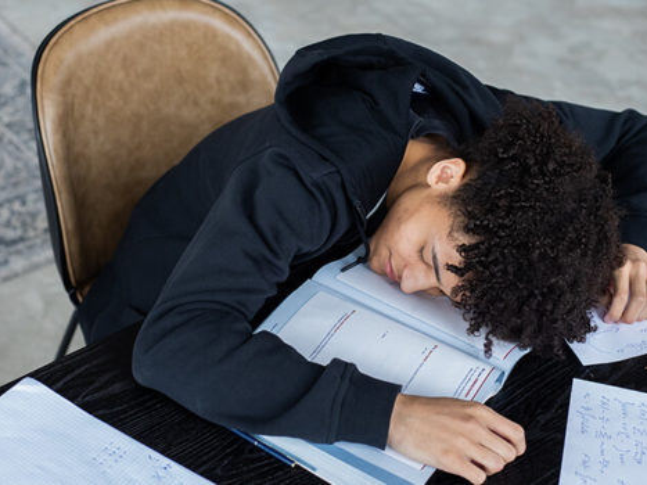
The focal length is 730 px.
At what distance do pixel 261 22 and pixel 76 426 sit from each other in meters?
2.99

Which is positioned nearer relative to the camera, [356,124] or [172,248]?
[356,124]

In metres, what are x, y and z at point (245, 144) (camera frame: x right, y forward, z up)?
(-0.11, 1.02, 0.14)

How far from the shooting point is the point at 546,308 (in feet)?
2.81

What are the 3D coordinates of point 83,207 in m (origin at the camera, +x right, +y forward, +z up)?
(-0.40, 1.22, 0.06)

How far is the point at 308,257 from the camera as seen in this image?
1.00 meters

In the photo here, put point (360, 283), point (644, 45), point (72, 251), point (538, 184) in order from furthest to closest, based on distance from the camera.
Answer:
1. point (644, 45)
2. point (72, 251)
3. point (360, 283)
4. point (538, 184)

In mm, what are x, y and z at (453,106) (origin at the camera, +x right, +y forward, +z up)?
(190, 1068, 199)

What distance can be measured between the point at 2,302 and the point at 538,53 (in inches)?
102

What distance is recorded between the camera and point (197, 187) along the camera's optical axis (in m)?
1.14

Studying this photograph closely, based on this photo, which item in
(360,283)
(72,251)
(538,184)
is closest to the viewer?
(538,184)

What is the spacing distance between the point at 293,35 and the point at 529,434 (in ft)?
9.42

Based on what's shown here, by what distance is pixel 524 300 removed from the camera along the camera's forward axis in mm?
861

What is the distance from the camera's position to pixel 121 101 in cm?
122

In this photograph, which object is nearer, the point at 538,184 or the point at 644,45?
the point at 538,184

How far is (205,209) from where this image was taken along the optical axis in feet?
3.72

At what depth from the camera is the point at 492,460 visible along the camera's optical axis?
2.50 ft

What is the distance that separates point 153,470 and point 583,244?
54 centimetres

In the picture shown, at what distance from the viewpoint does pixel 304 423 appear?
2.51 ft

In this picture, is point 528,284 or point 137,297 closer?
point 528,284

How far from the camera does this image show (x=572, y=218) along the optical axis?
33.2 inches

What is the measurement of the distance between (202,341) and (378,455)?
23 centimetres

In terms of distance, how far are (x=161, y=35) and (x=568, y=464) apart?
2.99ft
